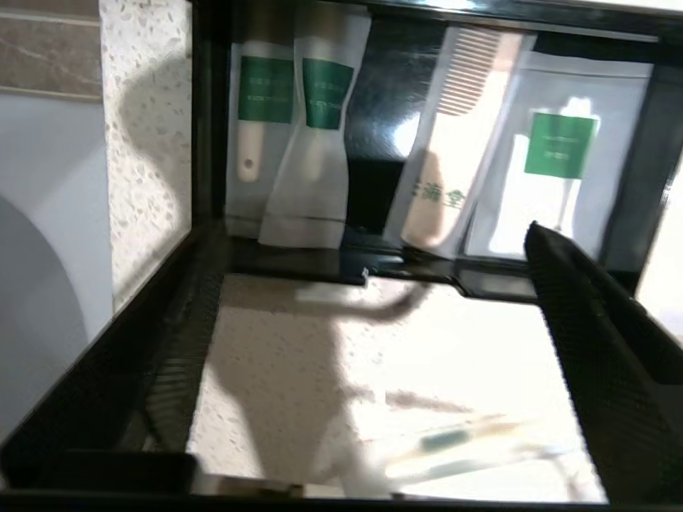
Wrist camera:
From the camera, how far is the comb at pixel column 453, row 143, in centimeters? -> about 22.2 cm
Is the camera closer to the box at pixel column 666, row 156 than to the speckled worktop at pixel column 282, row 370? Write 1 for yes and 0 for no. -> 1
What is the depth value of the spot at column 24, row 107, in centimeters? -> about 45.3 cm
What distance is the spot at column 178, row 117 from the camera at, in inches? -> about 9.4 in
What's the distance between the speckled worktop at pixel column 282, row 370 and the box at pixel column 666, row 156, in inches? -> about 8.9 in
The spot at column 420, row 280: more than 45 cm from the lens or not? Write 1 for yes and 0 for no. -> 0
